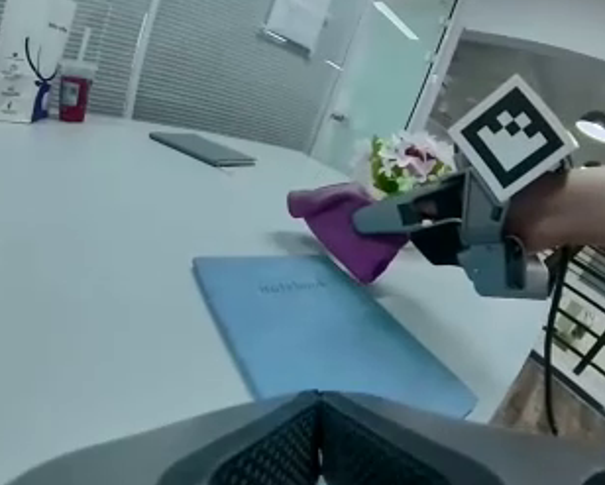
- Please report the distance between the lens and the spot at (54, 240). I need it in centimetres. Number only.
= 21.5
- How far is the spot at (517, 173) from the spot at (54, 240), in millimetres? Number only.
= 362
